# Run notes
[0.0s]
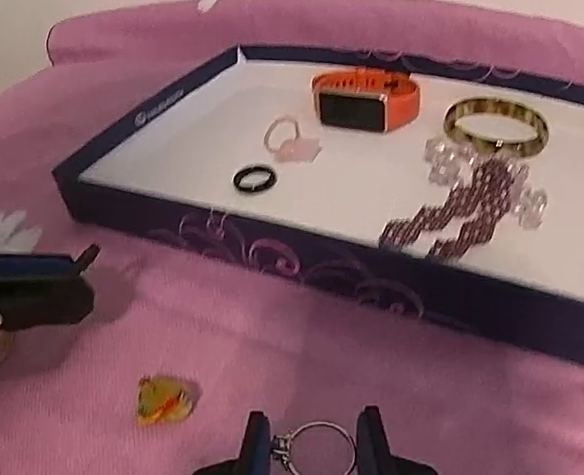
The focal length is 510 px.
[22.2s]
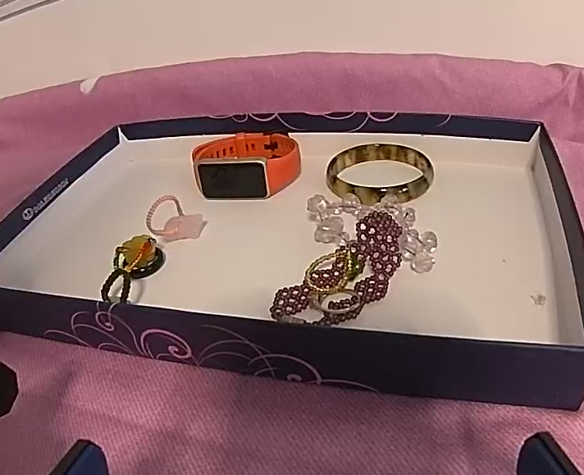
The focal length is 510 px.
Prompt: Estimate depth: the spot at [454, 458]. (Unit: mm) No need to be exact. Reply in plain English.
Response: The range from the camera to the spot at [454, 458] is 143 mm.

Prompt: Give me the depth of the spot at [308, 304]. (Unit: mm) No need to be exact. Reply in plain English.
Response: Relative to the camera, the spot at [308, 304] sits at a depth of 210 mm.

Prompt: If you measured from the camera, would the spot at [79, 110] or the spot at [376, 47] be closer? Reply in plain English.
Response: Of the spot at [79, 110] and the spot at [376, 47], the shallower in depth is the spot at [376, 47].

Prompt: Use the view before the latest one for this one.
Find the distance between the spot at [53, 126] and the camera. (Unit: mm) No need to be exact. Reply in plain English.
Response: Looking through the camera, the spot at [53, 126] is about 390 mm away.

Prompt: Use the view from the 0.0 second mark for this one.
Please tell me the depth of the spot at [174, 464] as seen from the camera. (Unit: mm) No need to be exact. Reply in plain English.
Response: The spot at [174, 464] is at a depth of 147 mm.

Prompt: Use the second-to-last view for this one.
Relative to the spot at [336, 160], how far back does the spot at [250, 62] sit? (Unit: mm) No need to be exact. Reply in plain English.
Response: Taking the spot at [336, 160] as the reference, the spot at [250, 62] is farther away by 97 mm.

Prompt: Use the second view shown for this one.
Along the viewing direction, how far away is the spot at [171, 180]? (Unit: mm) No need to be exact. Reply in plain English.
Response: The depth of the spot at [171, 180] is 329 mm.

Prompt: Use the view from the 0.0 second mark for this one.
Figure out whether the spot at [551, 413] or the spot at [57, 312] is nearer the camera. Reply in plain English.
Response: Of the spot at [57, 312] and the spot at [551, 413], the one in front from the camera's view is the spot at [551, 413].

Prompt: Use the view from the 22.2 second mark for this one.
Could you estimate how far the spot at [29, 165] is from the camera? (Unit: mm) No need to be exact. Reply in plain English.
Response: Looking through the camera, the spot at [29, 165] is about 431 mm away.

